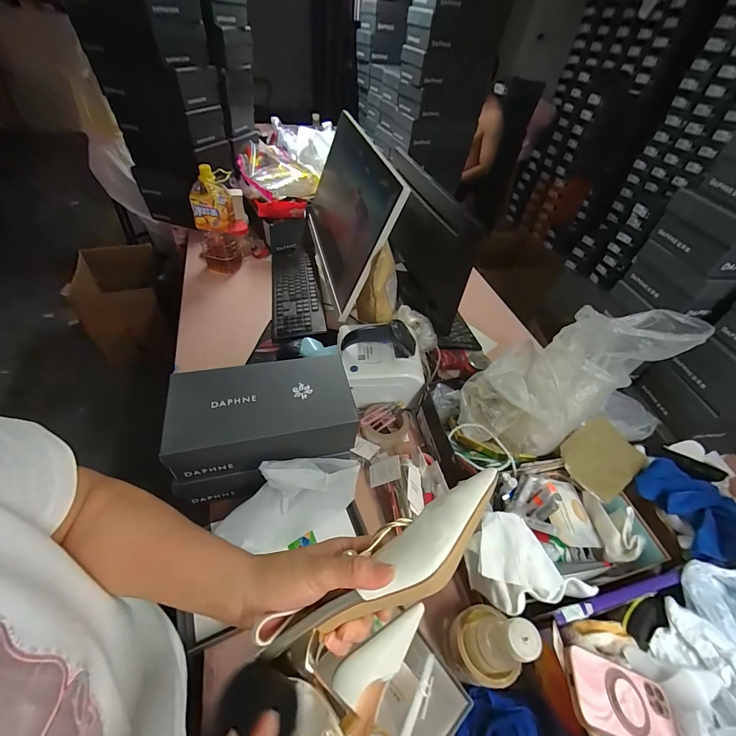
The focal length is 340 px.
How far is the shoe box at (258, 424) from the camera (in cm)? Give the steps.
Edge pixels: (161, 433), (357, 410)
Actual size ≈ 34.6 cm
Size in the image = √((357 − 161)² + (433 − 410)²) = 197 px
Depth = focal length × actual size ÷ size in the image = 340 × 34.6 ÷ 197 = 59.7 cm
